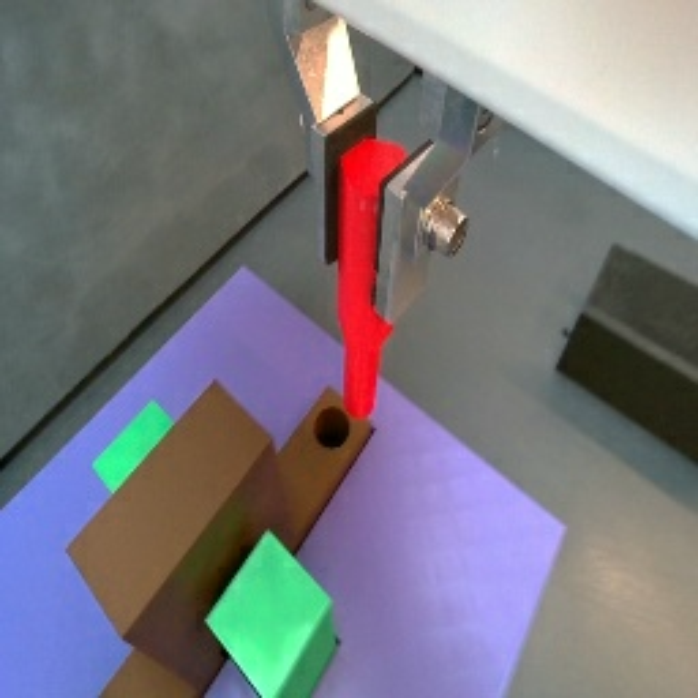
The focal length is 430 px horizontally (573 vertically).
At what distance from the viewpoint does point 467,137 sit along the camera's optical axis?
0.321 ft

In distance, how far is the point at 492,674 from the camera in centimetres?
17.8

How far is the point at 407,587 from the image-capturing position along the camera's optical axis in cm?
19.6

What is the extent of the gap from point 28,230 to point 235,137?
17.6cm

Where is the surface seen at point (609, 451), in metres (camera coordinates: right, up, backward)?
(0.181, -0.050, -0.285)

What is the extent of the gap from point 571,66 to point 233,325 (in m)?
0.237

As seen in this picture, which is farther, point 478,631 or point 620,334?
point 620,334

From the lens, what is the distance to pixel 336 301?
1.169 feet

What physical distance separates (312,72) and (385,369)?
0.713ft

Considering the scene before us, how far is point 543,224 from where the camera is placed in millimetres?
396

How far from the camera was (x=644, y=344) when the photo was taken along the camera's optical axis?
266 millimetres

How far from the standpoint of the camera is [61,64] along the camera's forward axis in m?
0.317

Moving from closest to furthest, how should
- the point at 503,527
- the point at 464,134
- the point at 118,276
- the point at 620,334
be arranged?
1. the point at 464,134
2. the point at 503,527
3. the point at 620,334
4. the point at 118,276

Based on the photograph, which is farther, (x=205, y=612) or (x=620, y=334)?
(x=620, y=334)

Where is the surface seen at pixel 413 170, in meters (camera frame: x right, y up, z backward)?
(0.019, 0.036, -0.113)

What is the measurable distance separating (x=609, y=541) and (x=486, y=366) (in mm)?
114

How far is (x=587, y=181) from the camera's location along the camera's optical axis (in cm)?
42.6

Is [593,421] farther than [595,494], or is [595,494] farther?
[593,421]

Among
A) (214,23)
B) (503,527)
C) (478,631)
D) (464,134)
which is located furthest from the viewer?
(214,23)

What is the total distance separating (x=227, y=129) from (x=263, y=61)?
68mm

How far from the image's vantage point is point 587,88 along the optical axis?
0.060 meters

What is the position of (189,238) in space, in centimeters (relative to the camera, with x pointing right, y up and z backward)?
(-13.0, 7.3, -36.6)
